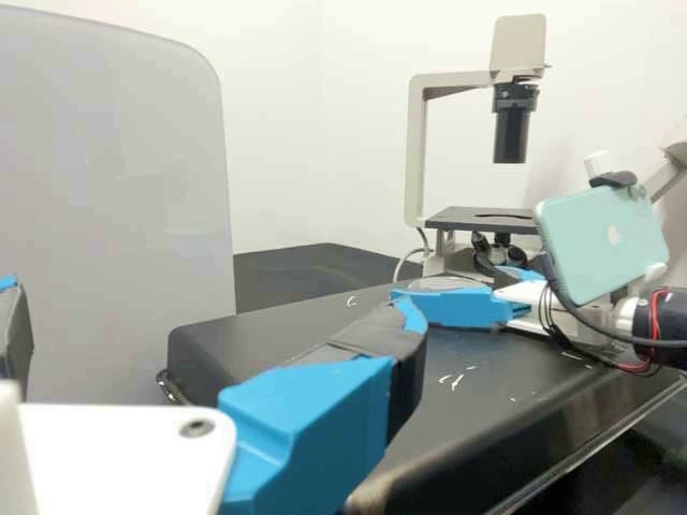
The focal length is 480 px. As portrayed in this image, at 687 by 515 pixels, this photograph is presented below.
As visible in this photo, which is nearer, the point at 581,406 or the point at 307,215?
the point at 581,406

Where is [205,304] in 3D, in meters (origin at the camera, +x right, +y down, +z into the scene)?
(-0.113, 0.038, 0.402)

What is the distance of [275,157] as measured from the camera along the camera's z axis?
1.070 meters

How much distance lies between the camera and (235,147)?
100.7cm

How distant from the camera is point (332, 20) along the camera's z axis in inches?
42.11

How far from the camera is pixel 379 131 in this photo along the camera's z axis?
3.353ft

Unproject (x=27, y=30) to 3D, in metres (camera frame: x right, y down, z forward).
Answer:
(-0.194, -0.142, 0.302)

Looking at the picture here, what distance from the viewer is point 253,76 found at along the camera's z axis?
1.011 m

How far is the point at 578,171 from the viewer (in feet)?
2.502

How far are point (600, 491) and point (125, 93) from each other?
0.419 metres

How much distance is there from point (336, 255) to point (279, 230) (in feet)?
0.554

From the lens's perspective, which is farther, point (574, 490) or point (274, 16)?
point (274, 16)

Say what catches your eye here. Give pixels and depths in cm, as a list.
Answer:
- microscope (513, 131): 56.2 cm
- tall white box (108, 205): 34.4 cm

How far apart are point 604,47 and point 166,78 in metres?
0.649

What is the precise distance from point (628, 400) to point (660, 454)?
6.8cm

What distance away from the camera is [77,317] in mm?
339

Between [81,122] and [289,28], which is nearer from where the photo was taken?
[81,122]

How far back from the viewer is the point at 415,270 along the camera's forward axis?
838mm
